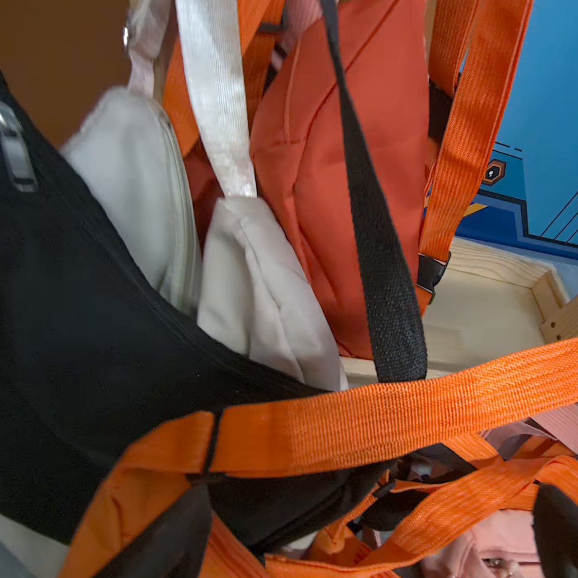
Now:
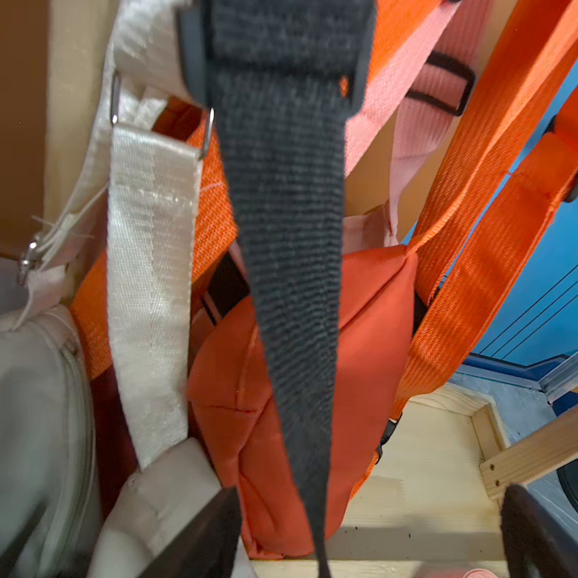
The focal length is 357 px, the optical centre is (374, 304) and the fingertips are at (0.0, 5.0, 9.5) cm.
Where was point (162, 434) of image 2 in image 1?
[237, 179]
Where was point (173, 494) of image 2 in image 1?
[250, 215]
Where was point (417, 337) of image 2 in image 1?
[447, 133]
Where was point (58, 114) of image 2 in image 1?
out of view
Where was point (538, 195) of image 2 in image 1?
out of view
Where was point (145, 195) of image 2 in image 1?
out of view
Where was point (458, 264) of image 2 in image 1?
[474, 34]
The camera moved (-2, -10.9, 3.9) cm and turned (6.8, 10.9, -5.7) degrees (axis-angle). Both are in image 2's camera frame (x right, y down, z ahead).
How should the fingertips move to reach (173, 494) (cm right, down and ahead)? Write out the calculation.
Same point in image 1: (250, 215)
Lens distortion: small, but non-square pixels can throw off triangulation
Estimated depth ≈ 15.2 cm
Right of the camera ≈ -8.5 cm
Down from the camera ≈ 7.6 cm
From the fingertips = (right, down, depth) − fingertips = (-8.5, 7.6, 15.2) − (0.0, 5.0, 9.5) = (-8.5, 2.6, 5.7) cm
Is that point where the fingertips would close? no
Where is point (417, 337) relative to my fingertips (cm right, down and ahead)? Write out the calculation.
Same point in image 1: (447, 133)
Lens distortion: small, but non-square pixels can throw off triangulation
Estimated depth ≈ 26.2 cm
Right of the camera = (x − centre x) × depth / focal length = (417 − 374) × 26.2 / 357 = 3.2 cm
Down from the camera = (y − centre y) × depth / focal length = (337 − 304) × 26.2 / 357 = 2.4 cm
From the fingertips = (right, down, depth) − fingertips = (3.2, 2.4, 26.2) − (0.0, 5.0, 9.5) = (3.2, -2.6, 16.7) cm
Is that point where the fingertips would close? no
